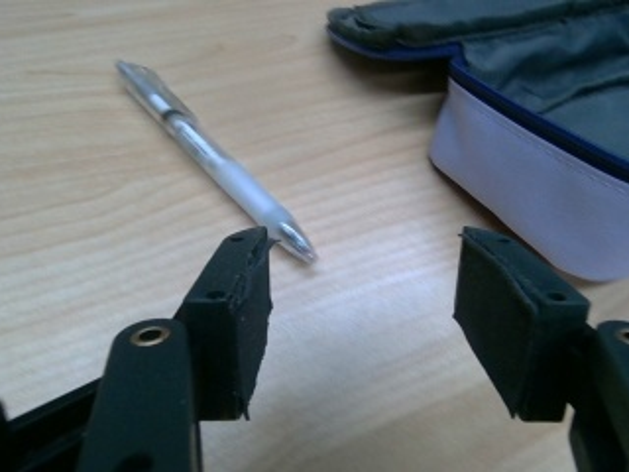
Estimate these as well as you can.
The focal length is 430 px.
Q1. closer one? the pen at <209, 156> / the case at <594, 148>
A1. The case.

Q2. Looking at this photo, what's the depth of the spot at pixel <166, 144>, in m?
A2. 0.189 metres.

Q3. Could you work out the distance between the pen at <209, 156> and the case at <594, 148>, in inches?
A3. 5.3 inches.

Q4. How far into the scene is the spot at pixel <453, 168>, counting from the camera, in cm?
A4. 17.3 centimetres.

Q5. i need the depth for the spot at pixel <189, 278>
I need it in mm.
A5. 148 millimetres.

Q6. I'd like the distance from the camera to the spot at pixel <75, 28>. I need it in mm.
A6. 245 millimetres.

